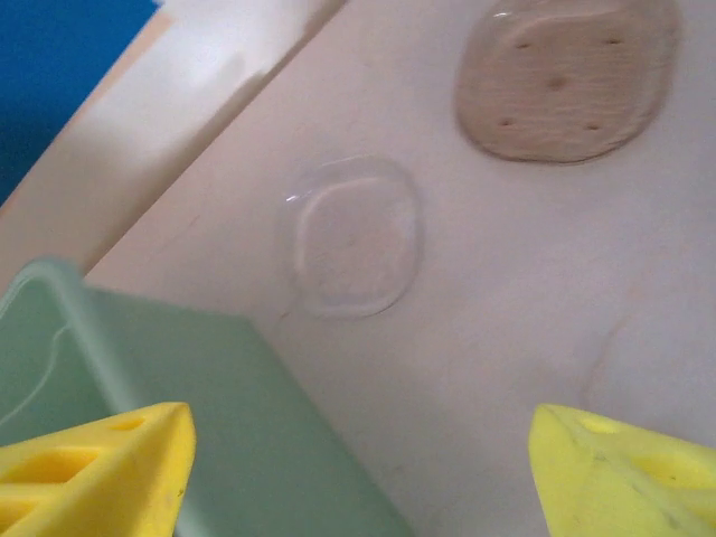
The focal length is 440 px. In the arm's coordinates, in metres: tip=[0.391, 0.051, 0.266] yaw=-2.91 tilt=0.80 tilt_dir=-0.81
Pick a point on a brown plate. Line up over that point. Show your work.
Brown plate: pixel (565, 78)
Going straight down, the gripper lands at: (522, 378)
Gap right in the picture ≈ 0.046 m
Gap up in the picture ≈ 0.220 m
Picture right, in the arm's axes = (cos(yaw), sin(yaw)) = (cos(-2.91), sin(-2.91)) = (-0.973, -0.230)
Picture up, in the arm's axes = (-sin(yaw), cos(yaw)) = (0.230, -0.973)
Move = gap right × picture right + gap up × picture up = 0.046 × (-0.973, -0.230) + 0.220 × (0.230, -0.973) = (0.006, -0.225) m
Target = tip + move = (0.391, 0.051) + (0.006, -0.225) = (0.397, -0.174) m
Distance to move = √(0.006² + (-0.225)²) = 0.225 m
Lined up already (within 0.02 m)? 0.225 ≥ 0.02, so no
